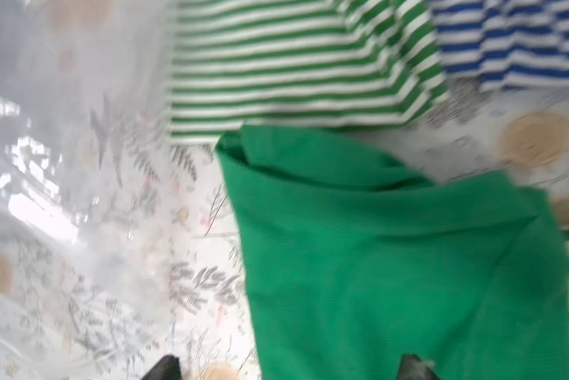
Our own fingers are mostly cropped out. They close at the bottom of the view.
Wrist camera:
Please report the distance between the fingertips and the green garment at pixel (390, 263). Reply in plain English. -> I estimate 3.4in.
